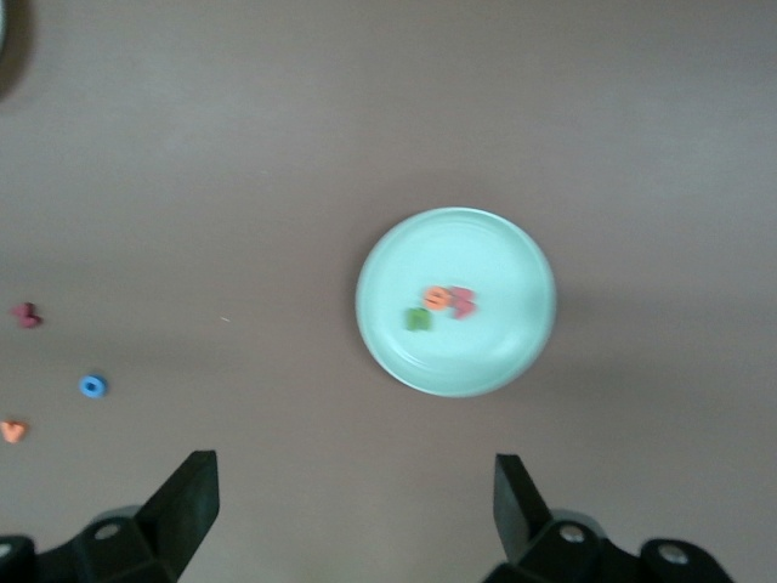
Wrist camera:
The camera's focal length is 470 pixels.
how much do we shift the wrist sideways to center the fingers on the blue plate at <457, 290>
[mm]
Right: 83 millimetres
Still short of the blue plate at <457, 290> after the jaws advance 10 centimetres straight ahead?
Yes
